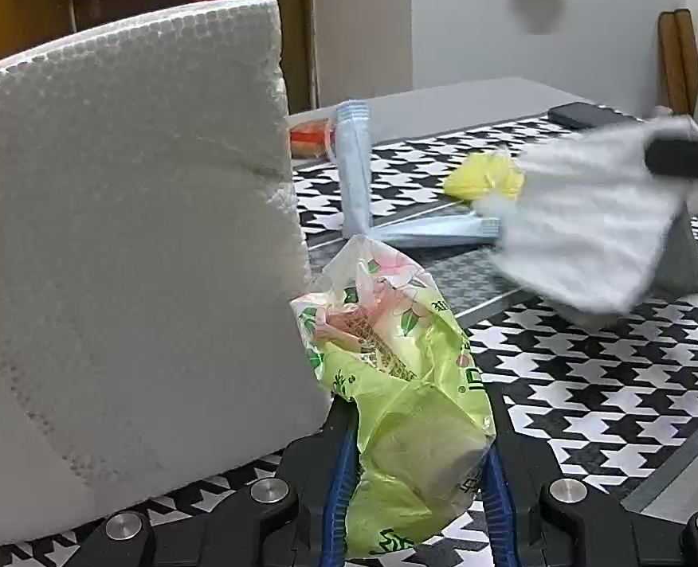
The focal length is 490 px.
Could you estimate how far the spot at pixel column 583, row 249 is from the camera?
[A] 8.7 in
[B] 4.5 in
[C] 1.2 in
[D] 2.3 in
[A]
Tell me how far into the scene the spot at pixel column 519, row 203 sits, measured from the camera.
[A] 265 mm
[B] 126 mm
[A]
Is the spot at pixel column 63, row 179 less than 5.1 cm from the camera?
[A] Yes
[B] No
[B]
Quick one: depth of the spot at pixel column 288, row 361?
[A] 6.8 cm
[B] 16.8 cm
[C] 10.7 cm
[B]
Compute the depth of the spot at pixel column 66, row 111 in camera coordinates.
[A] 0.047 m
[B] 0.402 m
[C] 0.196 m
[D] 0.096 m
[D]
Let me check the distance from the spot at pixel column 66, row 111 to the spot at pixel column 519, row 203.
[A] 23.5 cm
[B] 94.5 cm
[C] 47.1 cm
[A]
